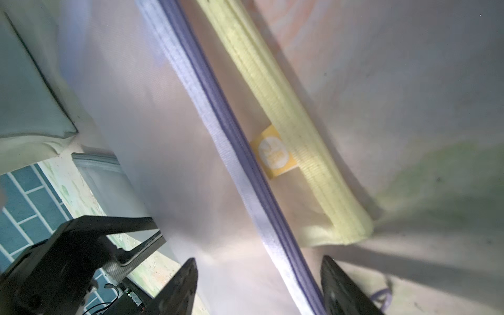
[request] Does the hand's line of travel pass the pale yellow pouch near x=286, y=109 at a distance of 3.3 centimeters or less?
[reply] No
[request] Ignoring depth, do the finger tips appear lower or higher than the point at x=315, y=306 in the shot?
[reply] Higher
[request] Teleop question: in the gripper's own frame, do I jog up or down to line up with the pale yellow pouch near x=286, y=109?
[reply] up
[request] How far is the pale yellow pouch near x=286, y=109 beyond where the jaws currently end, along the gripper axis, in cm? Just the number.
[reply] 1.0
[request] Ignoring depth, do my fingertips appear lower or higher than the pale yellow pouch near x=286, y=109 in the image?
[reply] Lower
